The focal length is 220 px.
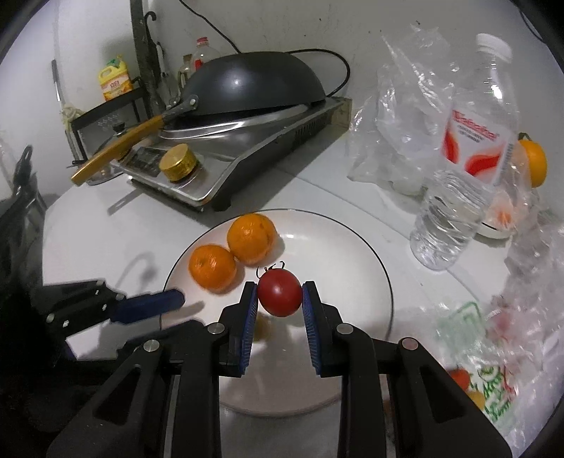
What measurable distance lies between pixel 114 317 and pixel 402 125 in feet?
1.009

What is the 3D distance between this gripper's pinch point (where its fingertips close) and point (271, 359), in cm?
5.6

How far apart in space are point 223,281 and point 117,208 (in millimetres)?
297

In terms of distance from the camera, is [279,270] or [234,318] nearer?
[234,318]

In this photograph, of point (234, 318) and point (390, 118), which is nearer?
point (234, 318)

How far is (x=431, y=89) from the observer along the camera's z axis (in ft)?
0.419

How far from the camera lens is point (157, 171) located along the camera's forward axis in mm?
231

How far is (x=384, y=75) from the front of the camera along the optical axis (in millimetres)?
199

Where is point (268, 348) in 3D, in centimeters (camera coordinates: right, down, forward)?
(-0.7, 8.6, 14.2)

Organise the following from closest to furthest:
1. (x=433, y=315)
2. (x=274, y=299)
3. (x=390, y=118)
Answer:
(x=274, y=299) < (x=433, y=315) < (x=390, y=118)

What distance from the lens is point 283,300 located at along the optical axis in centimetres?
10.8

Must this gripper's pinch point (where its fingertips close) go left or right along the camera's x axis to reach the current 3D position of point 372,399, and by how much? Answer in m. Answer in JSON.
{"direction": "right", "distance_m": 0.025}

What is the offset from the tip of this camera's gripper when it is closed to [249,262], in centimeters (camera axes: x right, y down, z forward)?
(-2.6, -0.9, 5.3)

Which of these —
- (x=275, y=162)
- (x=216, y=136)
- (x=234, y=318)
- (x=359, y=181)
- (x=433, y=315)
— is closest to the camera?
(x=234, y=318)

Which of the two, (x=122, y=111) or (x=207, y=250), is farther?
(x=122, y=111)

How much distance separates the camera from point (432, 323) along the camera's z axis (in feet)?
0.451

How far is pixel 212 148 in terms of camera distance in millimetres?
232

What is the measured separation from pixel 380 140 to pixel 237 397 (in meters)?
0.292

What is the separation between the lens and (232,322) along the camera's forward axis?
8.3 centimetres

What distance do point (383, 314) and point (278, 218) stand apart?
12.8 cm

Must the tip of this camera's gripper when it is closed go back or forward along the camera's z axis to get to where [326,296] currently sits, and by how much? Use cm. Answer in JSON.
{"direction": "forward", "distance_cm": 3.8}

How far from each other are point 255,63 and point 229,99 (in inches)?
3.20

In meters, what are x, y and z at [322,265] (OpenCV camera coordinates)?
(0.038, 0.031, 0.187)

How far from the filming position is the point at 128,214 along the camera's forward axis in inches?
11.45

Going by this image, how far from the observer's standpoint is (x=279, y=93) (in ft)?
0.948

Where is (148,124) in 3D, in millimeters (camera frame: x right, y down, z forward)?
(-206, -167, 269)

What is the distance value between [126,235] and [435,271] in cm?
39.0
